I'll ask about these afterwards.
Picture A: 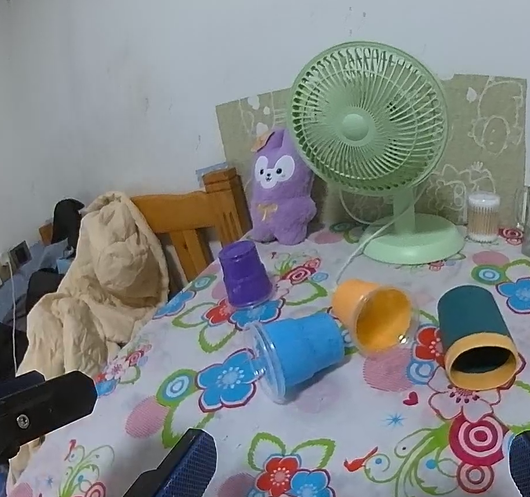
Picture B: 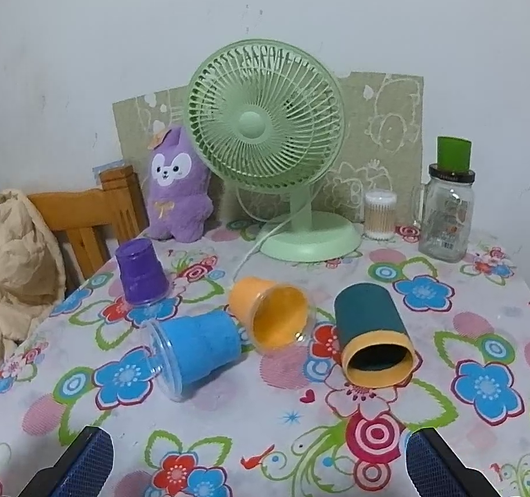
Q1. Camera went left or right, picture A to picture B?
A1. right

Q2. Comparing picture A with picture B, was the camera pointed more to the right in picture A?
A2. no

